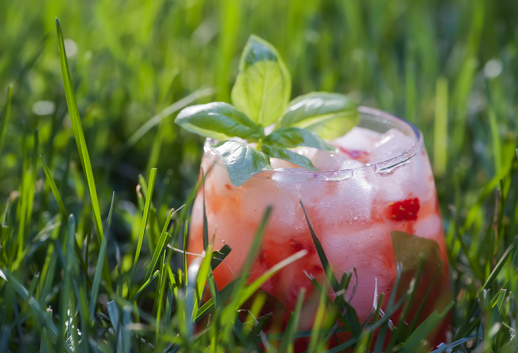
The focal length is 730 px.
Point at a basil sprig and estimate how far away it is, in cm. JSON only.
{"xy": [266, 110], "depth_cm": 27.1}
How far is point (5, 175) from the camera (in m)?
0.342
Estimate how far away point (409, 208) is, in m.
0.243
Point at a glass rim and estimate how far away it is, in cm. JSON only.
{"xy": [355, 169], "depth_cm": 23.4}
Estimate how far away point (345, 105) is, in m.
0.269
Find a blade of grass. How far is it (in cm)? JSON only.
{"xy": [80, 144], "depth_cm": 23.6}
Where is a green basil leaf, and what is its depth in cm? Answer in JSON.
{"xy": [261, 82], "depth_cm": 26.9}
